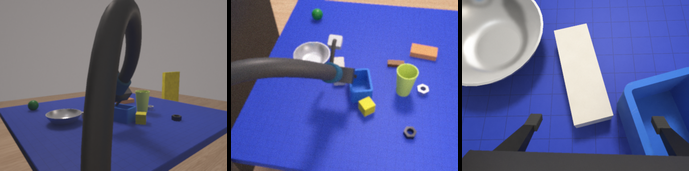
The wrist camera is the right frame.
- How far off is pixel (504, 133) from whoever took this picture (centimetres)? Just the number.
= 24.2
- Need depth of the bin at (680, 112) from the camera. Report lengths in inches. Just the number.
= 8.8
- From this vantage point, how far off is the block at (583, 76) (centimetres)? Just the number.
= 22.5
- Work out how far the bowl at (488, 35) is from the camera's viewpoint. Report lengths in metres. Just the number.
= 0.289
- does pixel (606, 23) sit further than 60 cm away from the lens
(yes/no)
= No
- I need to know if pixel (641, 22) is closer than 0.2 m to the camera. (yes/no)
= No
